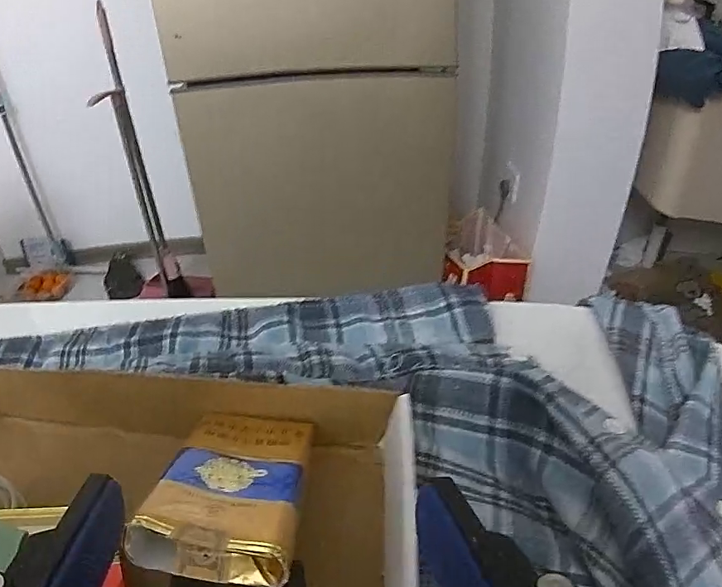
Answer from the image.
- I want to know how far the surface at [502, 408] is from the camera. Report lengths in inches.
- 9.3in
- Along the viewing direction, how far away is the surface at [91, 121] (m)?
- 1.318m
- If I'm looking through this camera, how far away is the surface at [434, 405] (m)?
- 0.248m
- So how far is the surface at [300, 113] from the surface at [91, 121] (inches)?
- 32.8in
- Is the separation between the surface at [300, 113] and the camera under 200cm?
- yes
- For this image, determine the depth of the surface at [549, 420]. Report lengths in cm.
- 21.8cm
